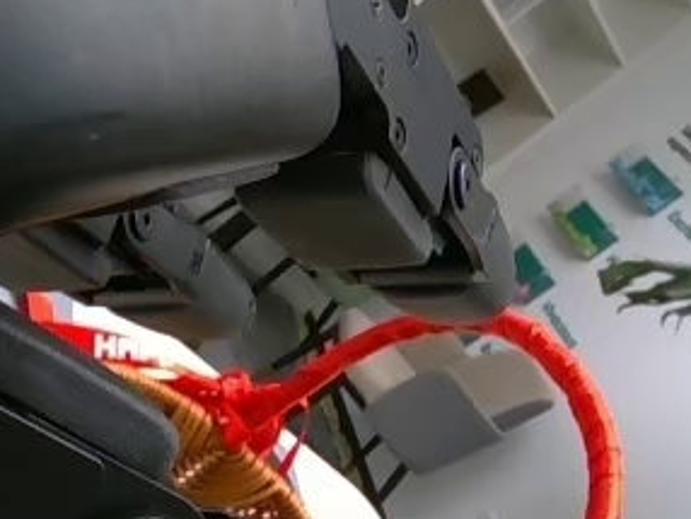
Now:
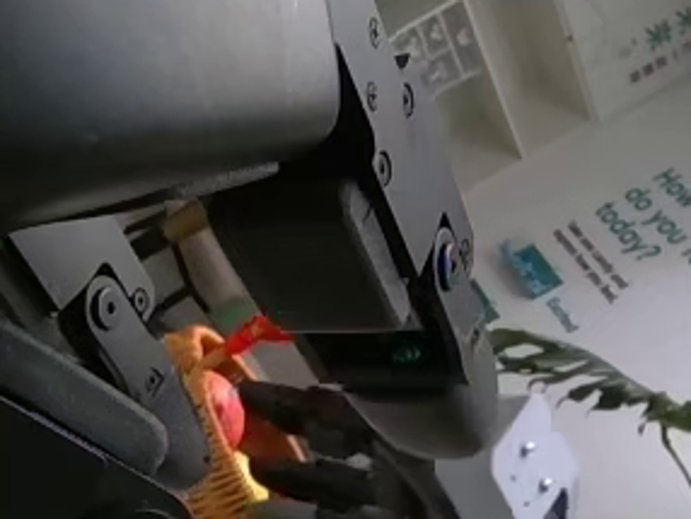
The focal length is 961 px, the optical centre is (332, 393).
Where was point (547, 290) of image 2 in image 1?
[666, 205]
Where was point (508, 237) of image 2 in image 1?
[618, 153]
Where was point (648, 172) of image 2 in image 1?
out of view
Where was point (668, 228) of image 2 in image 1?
out of view
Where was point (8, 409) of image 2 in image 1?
on the gripper
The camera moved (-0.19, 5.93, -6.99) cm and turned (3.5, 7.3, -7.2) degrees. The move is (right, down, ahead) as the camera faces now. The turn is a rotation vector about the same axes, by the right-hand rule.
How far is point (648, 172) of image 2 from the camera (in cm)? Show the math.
Same point in image 1: out of view, so can't triangulate
Depth ≈ 393.2 cm
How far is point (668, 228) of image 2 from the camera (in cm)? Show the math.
Same point in image 1: out of view, so can't triangulate
Depth ≈ 369.5 cm
